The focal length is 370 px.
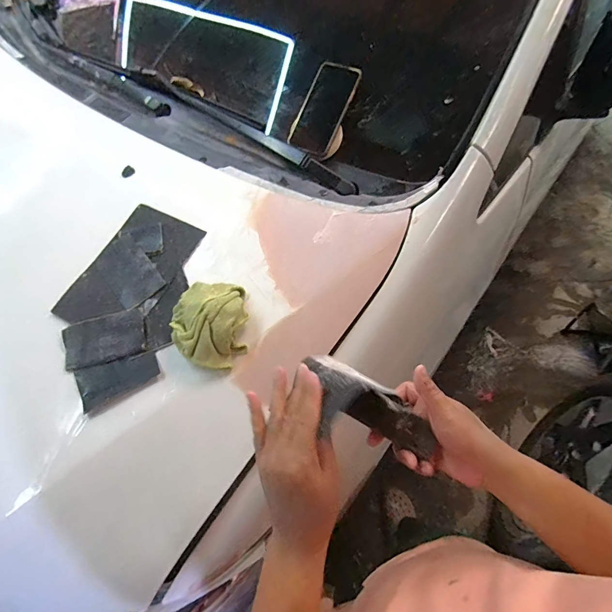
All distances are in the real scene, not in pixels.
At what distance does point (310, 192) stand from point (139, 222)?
11.56 inches

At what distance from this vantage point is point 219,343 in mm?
494

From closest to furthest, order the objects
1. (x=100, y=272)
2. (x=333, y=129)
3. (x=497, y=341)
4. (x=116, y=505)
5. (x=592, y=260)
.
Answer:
(x=116, y=505), (x=100, y=272), (x=333, y=129), (x=497, y=341), (x=592, y=260)

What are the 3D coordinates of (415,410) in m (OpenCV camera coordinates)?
(0.130, 0.124, 0.436)

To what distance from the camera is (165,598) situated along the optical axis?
493 millimetres

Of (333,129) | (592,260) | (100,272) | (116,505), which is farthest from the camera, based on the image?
(592,260)

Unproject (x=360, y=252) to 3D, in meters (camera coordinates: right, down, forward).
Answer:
(0.085, -0.082, 0.567)

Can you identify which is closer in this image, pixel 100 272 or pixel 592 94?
pixel 100 272

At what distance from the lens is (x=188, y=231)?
0.609m

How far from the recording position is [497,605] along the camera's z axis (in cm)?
29.1

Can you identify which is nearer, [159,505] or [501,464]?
[501,464]

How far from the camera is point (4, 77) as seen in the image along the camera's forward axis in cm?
86.6

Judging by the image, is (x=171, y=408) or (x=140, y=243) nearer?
(x=171, y=408)

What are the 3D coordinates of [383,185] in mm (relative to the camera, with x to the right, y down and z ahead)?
(137, -215, 652)

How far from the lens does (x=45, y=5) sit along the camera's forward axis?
3.271 ft

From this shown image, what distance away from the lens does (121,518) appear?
0.483 metres

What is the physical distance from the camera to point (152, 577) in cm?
47.6

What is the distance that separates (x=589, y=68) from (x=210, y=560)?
1.108 metres

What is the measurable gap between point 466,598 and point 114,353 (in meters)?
0.501

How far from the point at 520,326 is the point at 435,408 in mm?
1920

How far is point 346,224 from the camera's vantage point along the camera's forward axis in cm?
58.4

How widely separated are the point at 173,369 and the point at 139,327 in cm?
8.5

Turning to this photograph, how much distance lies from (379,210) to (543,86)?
21.35 inches
